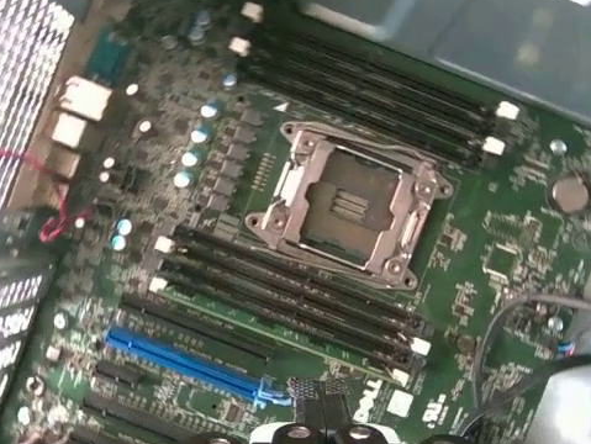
1. what is distance of the spot at (310, 106) to the camera
0.276 metres.
2. what is distance of the spot at (30, 184) to the camera
0.254 metres.
3. How far into the scene is the spot at (470, 175), counting from the camera?
0.277 metres.
4. The spot at (343, 149) — depth?
0.272 metres.
5. How far into the scene is the spot at (75, 46), counting from the camera?
0.247 metres.
6. Please report the distance between the lens and the spot at (127, 212).
0.278 metres.
7. need distance the spot at (310, 106) to the spot at (127, 212)
0.121 metres.
